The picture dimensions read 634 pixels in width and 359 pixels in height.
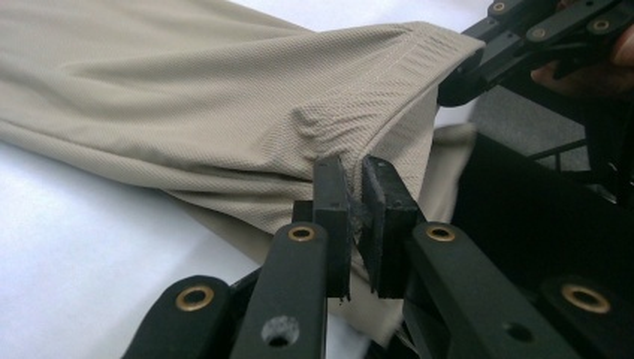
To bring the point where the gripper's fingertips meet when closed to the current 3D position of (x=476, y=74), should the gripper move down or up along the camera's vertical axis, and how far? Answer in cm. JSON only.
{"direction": "up", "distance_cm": 5.4}

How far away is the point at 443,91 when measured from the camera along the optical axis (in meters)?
0.171

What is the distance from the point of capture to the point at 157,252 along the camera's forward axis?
150 mm

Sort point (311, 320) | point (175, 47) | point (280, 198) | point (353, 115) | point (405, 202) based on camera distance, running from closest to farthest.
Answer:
point (311, 320)
point (405, 202)
point (353, 115)
point (280, 198)
point (175, 47)

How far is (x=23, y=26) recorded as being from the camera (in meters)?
0.220

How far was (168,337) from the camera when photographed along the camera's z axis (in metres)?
0.050

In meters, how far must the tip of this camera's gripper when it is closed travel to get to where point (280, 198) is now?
0.059

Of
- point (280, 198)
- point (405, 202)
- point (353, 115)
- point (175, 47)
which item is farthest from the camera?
point (175, 47)

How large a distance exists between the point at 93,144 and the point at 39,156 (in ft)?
0.090

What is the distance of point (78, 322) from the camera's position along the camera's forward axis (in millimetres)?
126

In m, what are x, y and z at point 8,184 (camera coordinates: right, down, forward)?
(-0.150, 0.002, 0.156)

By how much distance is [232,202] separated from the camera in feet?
0.534

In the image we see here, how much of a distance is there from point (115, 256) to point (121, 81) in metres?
0.116

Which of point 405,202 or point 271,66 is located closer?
point 405,202

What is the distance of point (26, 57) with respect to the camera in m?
0.202

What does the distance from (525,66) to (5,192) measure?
0.258 meters

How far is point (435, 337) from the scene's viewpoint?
66mm

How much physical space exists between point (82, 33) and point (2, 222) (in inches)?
5.82

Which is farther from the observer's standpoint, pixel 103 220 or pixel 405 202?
pixel 103 220

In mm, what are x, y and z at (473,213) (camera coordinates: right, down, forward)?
(144, 31, 298)

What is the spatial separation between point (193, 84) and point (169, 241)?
102 millimetres

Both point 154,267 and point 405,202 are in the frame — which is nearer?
point 405,202

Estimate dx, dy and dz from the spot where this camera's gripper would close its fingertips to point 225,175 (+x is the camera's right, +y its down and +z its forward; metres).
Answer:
(-0.057, -0.004, 0.053)

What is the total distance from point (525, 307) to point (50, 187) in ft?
0.654

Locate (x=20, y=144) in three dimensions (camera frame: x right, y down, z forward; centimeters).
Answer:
(-15.6, -1.9, 16.9)

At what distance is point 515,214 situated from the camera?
30.3 cm

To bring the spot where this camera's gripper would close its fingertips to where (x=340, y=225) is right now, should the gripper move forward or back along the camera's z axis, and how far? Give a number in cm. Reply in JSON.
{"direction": "back", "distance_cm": 3.2}
